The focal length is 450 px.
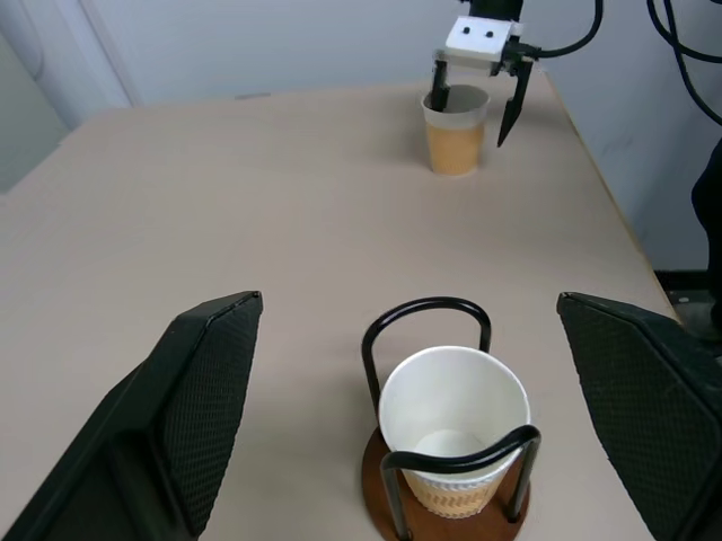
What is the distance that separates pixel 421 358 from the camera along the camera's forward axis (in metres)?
0.234

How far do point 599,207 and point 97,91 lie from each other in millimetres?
940

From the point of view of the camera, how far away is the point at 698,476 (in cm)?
6.0

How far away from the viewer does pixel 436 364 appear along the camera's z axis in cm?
23.9

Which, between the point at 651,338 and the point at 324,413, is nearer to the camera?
the point at 651,338

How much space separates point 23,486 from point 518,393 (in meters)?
0.341

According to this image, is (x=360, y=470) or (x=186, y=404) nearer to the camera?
(x=186, y=404)

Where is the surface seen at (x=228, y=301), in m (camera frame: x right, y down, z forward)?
(-0.027, 0.006, 0.091)

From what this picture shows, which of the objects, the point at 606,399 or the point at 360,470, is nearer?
the point at 606,399

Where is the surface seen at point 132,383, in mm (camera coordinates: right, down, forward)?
(-33, 16, 64)

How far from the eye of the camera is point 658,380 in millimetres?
68

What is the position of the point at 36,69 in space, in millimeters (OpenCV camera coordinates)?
(-639, -402, 867)

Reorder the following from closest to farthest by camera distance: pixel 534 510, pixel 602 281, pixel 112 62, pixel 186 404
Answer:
pixel 186 404
pixel 534 510
pixel 602 281
pixel 112 62

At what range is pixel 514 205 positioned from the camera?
449mm

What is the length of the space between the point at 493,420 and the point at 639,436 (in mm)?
180

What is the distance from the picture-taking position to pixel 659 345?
0.069 m

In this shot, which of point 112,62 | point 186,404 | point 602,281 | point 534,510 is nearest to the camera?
point 186,404

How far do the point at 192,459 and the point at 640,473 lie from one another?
0.072m

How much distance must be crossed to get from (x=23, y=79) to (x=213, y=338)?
1.068 metres

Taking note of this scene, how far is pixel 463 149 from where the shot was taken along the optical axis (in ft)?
1.557

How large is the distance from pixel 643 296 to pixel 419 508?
249mm

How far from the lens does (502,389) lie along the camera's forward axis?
22.6cm

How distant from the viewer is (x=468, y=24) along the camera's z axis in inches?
15.68
